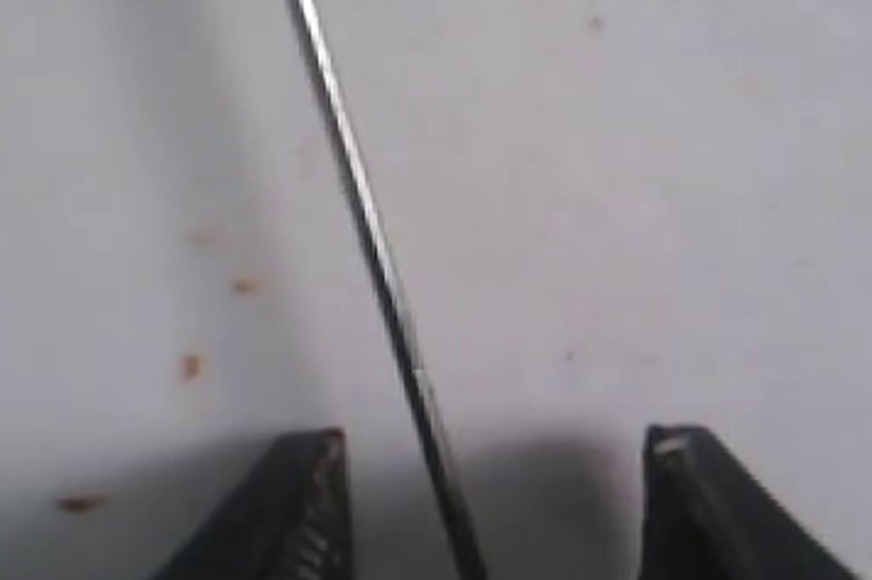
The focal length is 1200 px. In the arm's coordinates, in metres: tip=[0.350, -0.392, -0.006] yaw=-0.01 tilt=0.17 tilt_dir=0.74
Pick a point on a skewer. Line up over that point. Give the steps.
Skewer: at (344, 155)
Where the gripper would land: (490, 493)
Offset right in the picture ≈ -0.014 m
Offset up in the picture ≈ 0.036 m
Picture right, in the arm's axes = (cos(yaw), sin(yaw)) = (cos(-0.01), sin(-0.01)) = (1.000, -0.010)
Picture up, in the arm's axes = (-sin(yaw), cos(yaw)) = (0.010, 1.000)
Move = offset right × picture right + offset up × picture up = -0.014 × (1.000, -0.010) + 0.036 × (0.010, 1.000) = (-0.014, 0.036) m
Target = tip + move = (0.350, -0.392) + (-0.014, 0.036) = (0.336, -0.356) m
Distance to move = √((-0.014)² + 0.036²) = 0.039 m
Lined up to begin with (within 0.02 m)? 0.039 ≥ 0.02, so no
